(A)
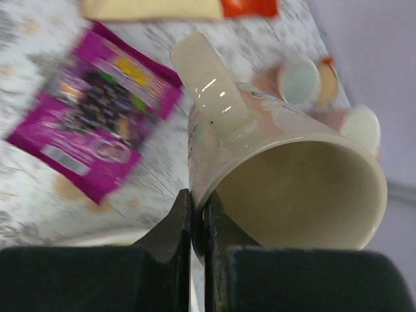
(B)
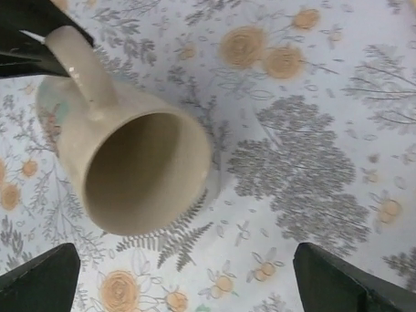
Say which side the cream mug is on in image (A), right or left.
right

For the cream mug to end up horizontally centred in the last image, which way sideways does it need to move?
right

